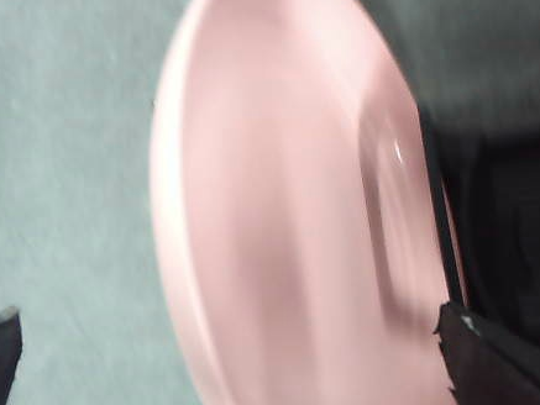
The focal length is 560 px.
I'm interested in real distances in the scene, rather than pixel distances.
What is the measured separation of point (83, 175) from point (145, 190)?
5.2 cm

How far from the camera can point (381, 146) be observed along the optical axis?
0.252m

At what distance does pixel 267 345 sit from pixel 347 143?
4.10 inches

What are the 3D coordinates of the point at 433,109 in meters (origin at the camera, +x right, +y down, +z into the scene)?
(0.090, -0.052, 0.318)

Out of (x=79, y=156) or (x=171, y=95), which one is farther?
(x=79, y=156)

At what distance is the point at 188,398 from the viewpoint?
323 millimetres

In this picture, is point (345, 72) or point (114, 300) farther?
point (114, 300)

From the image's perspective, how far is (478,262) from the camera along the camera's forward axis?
0.261 m

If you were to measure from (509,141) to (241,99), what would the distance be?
15.3 centimetres

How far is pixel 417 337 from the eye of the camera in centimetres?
23.7

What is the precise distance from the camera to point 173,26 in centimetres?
38.9

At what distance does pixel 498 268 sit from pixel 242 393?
15.5 cm

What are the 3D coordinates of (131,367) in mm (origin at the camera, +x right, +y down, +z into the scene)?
(-84, 100, 339)

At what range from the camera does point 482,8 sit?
32.3 centimetres

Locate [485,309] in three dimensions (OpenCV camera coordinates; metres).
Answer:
(0.094, 0.047, 0.255)

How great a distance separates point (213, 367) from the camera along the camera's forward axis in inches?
5.38

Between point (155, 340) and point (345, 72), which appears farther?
point (155, 340)

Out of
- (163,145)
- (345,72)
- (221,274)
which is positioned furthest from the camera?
(345,72)

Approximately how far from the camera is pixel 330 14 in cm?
23.3

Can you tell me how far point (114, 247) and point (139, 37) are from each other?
0.153m

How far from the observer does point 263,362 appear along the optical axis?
0.593 ft

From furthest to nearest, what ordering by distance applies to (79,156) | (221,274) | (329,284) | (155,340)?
(79,156), (155,340), (329,284), (221,274)

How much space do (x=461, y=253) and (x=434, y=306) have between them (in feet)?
0.117
